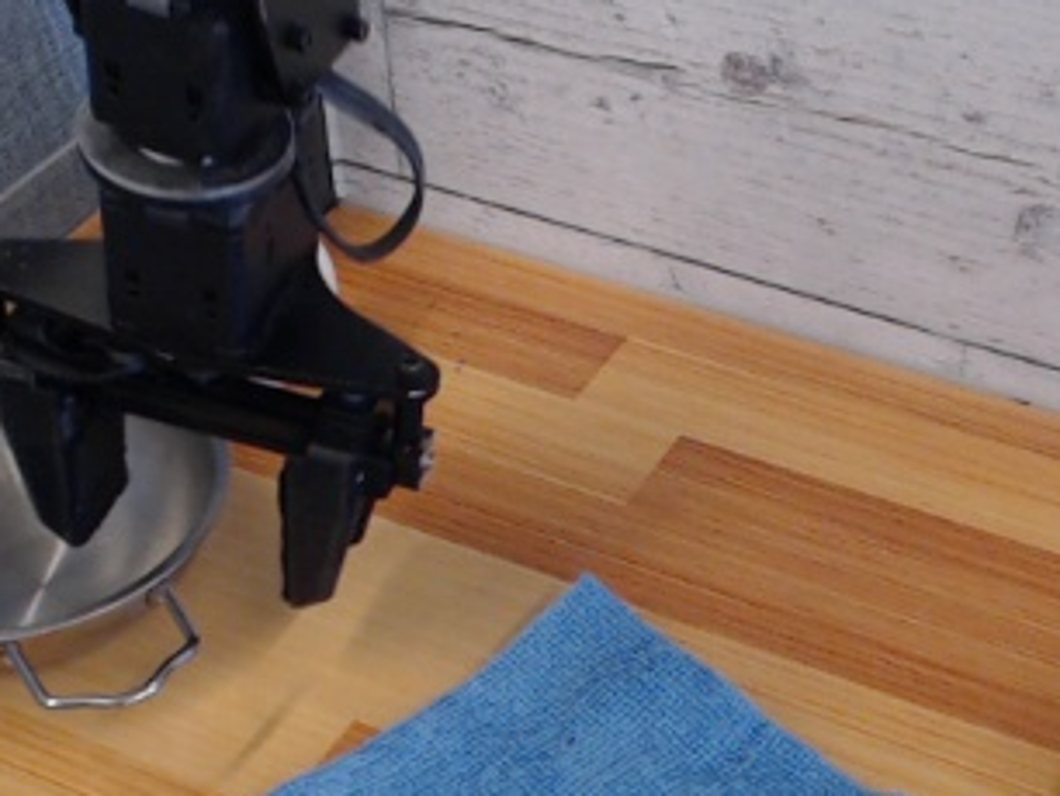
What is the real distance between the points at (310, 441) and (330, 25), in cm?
8.7
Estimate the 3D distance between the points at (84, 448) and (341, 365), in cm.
7.0
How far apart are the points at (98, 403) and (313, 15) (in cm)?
10.9
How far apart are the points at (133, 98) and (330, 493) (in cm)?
9.1
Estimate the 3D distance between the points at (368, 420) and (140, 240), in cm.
5.8
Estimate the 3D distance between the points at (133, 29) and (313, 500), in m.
0.11
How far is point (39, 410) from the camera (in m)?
0.44
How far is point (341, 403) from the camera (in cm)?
43.2
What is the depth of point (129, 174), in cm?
38.2
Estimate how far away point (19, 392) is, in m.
0.43
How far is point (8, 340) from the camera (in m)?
0.43
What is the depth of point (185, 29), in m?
0.36
